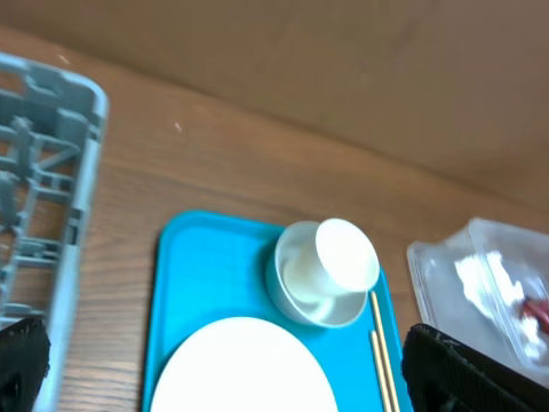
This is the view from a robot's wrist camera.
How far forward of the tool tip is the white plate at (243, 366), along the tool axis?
Looks like 18.7 centimeters.
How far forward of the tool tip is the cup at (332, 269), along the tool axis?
Looks like 22.6 centimeters.
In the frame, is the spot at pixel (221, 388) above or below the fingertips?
The spot at pixel (221, 388) appears below the fingertips in the frame.
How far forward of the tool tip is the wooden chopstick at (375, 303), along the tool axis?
Looks like 30.0 centimeters.
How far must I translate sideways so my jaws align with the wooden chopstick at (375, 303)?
Just about 18.9 centimeters to the right.
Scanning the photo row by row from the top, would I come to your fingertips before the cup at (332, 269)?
No.
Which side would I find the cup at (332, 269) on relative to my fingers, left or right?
It's right for the cup at (332, 269).
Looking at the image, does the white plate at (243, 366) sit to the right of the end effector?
Yes.
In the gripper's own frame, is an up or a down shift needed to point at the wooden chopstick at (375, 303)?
The gripper should go down.
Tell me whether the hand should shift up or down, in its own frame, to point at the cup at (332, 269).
It's down in the gripper's frame.
